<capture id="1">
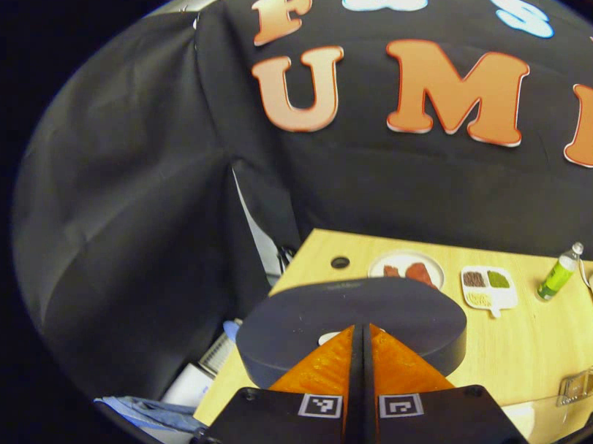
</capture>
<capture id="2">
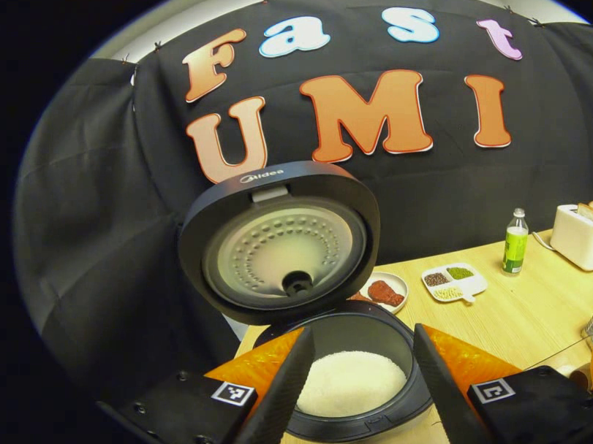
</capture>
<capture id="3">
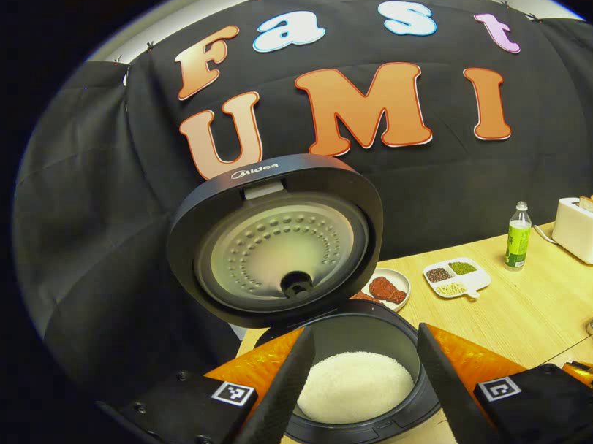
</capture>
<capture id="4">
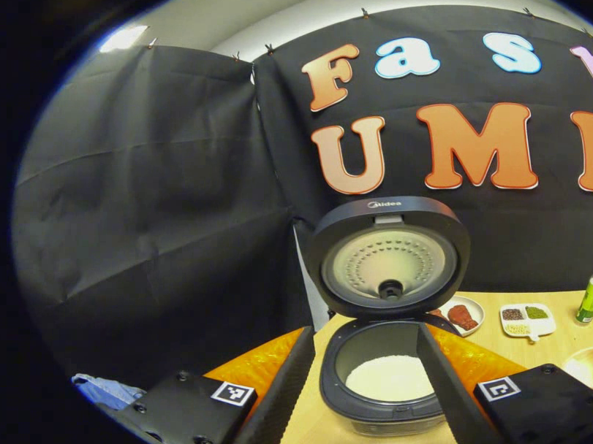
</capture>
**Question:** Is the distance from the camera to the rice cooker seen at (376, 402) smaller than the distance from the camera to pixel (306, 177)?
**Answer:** Yes

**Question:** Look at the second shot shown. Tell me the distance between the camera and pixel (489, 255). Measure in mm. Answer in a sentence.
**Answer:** Measured from the camera, pixel (489, 255) is 554 mm away.

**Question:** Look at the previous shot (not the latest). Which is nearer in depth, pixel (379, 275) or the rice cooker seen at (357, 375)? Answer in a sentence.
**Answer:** Of pixel (379, 275) and the rice cooker seen at (357, 375), the camera is closer to the rice cooker seen at (357, 375).

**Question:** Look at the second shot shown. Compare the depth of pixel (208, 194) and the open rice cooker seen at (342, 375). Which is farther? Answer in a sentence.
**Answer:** Between pixel (208, 194) and the open rice cooker seen at (342, 375), the one lying at greater depth is the open rice cooker seen at (342, 375).

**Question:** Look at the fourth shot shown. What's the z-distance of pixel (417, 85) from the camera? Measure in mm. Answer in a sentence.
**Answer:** In camera coordinates, pixel (417, 85) has a depth of 587 mm.

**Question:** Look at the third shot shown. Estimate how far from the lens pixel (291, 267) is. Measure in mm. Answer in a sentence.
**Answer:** Seen from the camera, pixel (291, 267) lies at a depth of 289 mm.

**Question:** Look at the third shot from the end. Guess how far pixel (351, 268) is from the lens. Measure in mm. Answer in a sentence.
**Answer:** The camera's distance to pixel (351, 268) comes out to 319 mm.

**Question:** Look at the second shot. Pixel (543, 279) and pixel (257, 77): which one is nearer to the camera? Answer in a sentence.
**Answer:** Of pixel (257, 77) and pixel (543, 279), the one nearer the lens is pixel (543, 279).

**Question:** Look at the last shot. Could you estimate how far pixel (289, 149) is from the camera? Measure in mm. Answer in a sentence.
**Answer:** The image puts pixel (289, 149) at a depth of 1092 mm.

